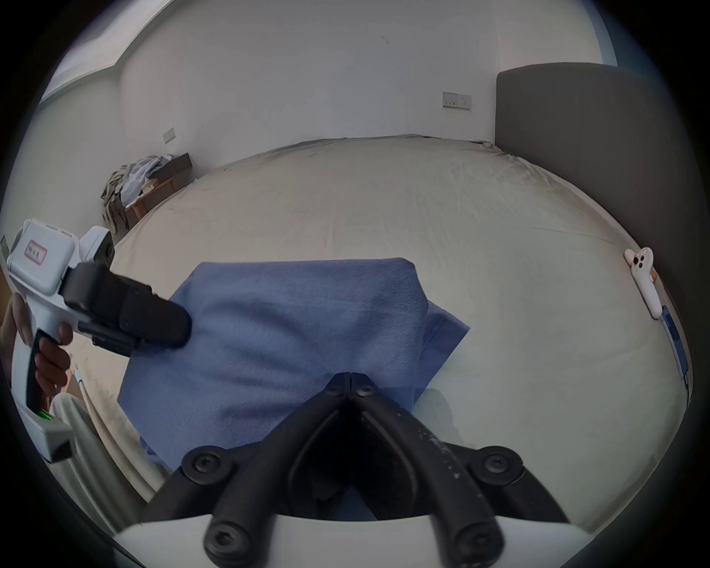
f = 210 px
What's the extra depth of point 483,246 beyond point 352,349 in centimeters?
9.3 centimetres
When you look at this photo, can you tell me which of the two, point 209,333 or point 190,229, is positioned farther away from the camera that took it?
point 190,229
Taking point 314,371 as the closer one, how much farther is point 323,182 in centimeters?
30.4 centimetres
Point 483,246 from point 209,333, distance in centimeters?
29.0 centimetres
